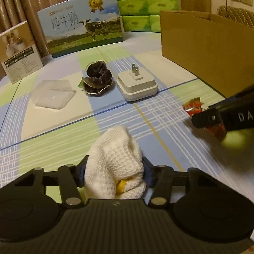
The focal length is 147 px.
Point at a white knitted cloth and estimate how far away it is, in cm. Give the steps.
Position in the image: (114, 156)
Edges: (87, 162), (142, 162)
Size in pixels = 142 - 87 = 55 px
True size: about 4.6 cm
Depth = focal length * true size / size in pixels = 147 * 4.6 / 55 = 12.3 cm
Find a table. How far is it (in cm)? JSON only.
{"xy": [61, 125], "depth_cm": 23.8}
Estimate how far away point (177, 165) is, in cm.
16.1
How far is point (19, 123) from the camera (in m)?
0.260
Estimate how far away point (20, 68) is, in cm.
39.0
